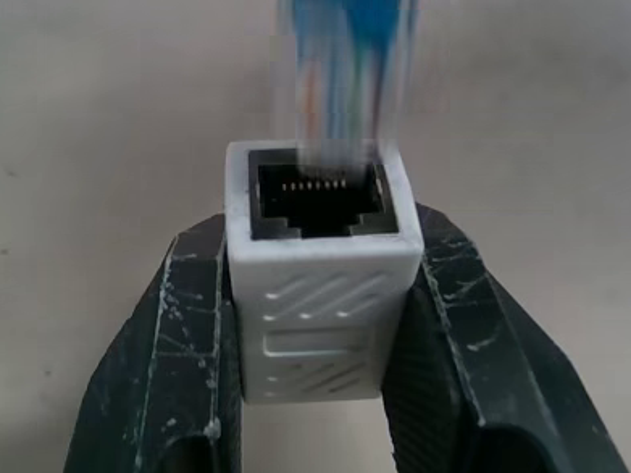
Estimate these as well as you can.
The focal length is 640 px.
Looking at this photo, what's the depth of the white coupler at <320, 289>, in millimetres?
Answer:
73 mm
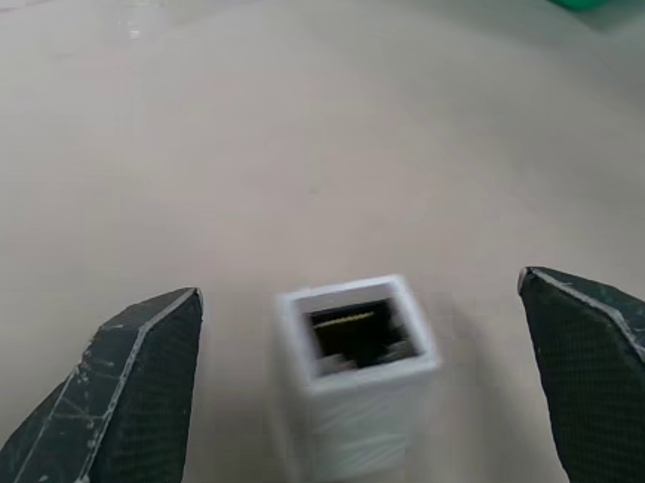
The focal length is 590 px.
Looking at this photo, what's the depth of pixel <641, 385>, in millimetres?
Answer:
66 mm
